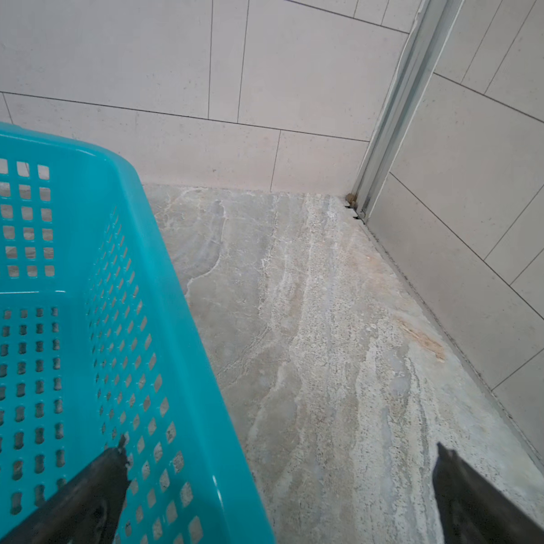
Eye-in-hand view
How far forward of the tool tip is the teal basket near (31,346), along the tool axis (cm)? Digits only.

10.1

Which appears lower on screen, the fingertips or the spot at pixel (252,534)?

the spot at pixel (252,534)

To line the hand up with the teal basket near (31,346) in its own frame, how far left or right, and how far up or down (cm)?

left by 17.0; down by 3.9

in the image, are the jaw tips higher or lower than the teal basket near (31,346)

lower

